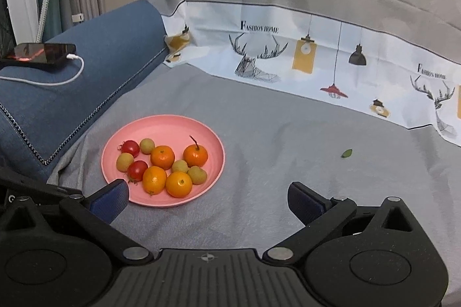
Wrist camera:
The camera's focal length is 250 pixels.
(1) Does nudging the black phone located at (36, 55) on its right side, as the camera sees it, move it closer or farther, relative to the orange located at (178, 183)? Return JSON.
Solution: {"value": "farther"}
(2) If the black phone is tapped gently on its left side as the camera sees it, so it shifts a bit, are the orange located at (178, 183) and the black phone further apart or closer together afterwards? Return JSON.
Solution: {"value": "closer together"}
